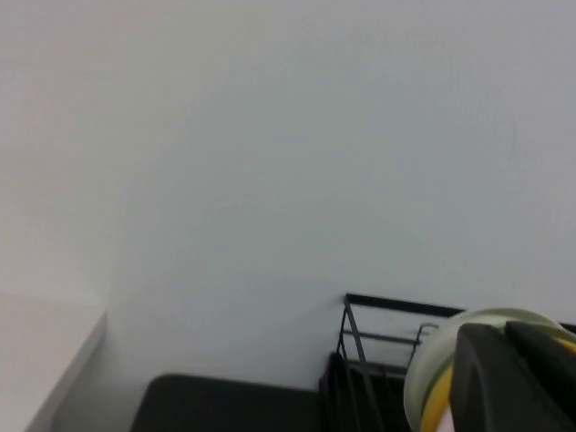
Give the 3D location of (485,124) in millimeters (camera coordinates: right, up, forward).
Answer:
(230, 107, 651)

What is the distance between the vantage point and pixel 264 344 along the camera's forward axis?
76.7cm

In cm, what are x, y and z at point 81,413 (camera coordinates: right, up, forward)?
(-30.3, -29.0, 80.8)

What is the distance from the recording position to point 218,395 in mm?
733

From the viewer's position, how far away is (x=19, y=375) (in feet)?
2.020

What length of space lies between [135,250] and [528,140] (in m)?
0.501

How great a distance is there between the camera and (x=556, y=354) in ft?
0.297

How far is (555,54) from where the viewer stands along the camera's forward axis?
62.3cm

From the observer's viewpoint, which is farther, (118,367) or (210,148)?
(118,367)

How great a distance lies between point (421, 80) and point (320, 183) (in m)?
0.166

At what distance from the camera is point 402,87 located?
0.635 m

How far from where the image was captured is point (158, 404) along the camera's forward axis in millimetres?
693

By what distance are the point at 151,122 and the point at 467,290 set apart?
45.5 centimetres

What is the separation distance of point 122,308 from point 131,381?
12.1 centimetres

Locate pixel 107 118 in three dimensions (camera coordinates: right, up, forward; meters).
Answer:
(-0.212, 0.114, 0.648)

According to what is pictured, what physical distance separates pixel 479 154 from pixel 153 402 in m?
0.506

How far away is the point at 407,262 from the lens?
2.358 ft

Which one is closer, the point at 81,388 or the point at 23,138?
the point at 23,138

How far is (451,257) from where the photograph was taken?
71.6 cm

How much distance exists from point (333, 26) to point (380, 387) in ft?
1.574

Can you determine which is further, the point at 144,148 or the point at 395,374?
the point at 395,374
